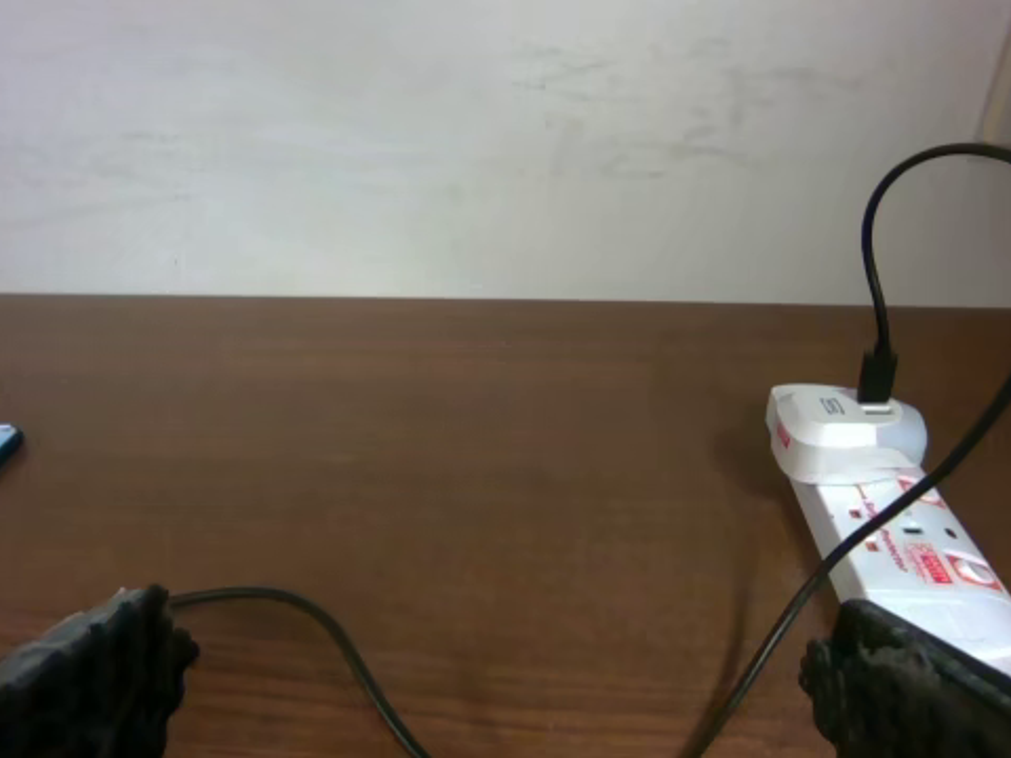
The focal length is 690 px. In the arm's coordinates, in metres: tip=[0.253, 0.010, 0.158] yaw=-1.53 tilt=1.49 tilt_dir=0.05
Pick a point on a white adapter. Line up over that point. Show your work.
White adapter: pixel (845, 445)
Where the gripper would land: below the image
Offset right in the image ~ 0.163 m
Offset up in the image ~ 0.214 m
Image right, in the arm's axes = (cos(yaw), sin(yaw)) = (cos(-1.53), sin(-1.53)) = (0.041, -0.999)
Image up, in the arm's axes = (-sin(yaw), cos(yaw)) = (0.999, 0.041)
Move = offset right * image right + offset up * image up = 0.163 * (0.041, -0.999) + 0.214 * (0.999, 0.041) = (0.220, -0.154) m
New position = tip + move = (0.253, 0.010) + (0.220, -0.154) = (0.473, -0.144) m
Length of the move = sqrt(0.220**2 + (-0.154)**2) = 0.269 m
Lined up before the move (within 0.02 m)? 0.269 >= 0.02, so no
